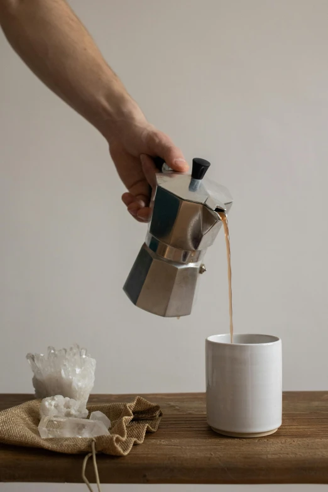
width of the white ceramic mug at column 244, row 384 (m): 0.08
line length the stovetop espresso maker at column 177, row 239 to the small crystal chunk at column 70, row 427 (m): 0.22
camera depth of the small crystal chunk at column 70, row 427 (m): 0.86
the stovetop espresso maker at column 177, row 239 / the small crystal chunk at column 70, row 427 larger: stovetop espresso maker
